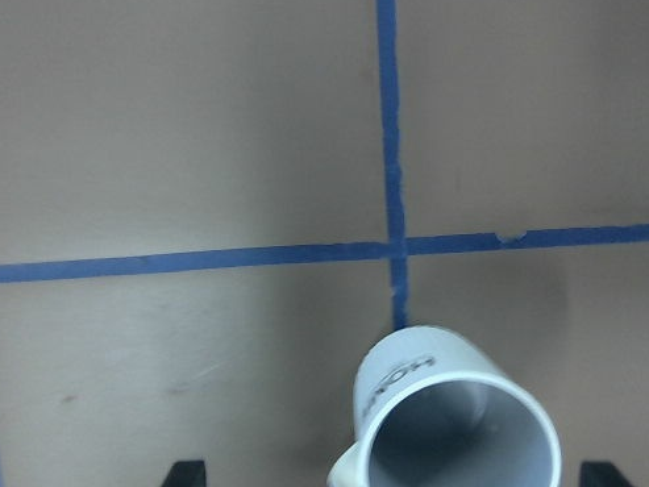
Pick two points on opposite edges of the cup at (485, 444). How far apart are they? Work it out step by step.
Physical size ≈ 8.6 cm
Edge pixels: (356, 442), (559, 446)
Size in the image = √((559 − 356)² + (446 − 442)²) = 203 px
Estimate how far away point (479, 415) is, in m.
0.34
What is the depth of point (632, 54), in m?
0.32
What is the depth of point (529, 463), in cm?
27.8
